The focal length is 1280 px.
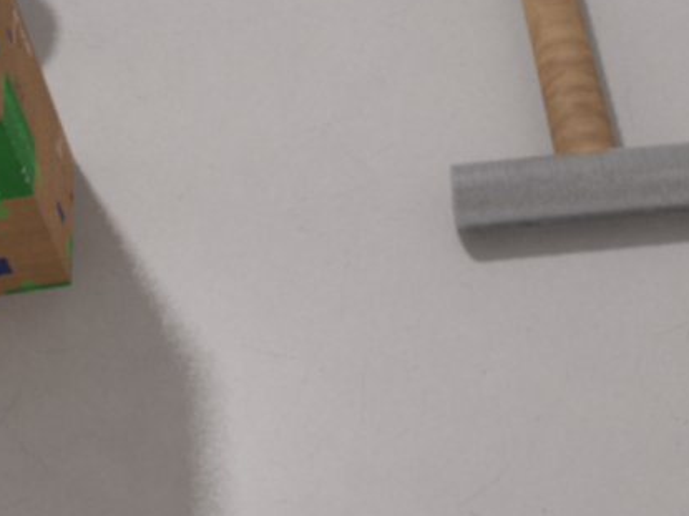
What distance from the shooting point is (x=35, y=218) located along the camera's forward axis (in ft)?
1.547

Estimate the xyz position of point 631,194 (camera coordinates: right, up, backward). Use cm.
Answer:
(10.9, 2.4, -48.2)

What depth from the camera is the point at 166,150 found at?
546 millimetres

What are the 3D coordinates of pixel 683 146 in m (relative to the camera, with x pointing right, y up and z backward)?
(0.130, 0.043, -0.486)

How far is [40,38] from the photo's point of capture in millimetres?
600

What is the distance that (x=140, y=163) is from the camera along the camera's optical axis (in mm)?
543

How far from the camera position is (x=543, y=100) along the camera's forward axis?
1.726 feet

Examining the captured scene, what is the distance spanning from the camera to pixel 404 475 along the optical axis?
43.7 centimetres

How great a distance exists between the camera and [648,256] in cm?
48.7

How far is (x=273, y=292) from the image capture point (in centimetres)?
49.2

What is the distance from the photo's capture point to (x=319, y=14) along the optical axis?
59.4 cm
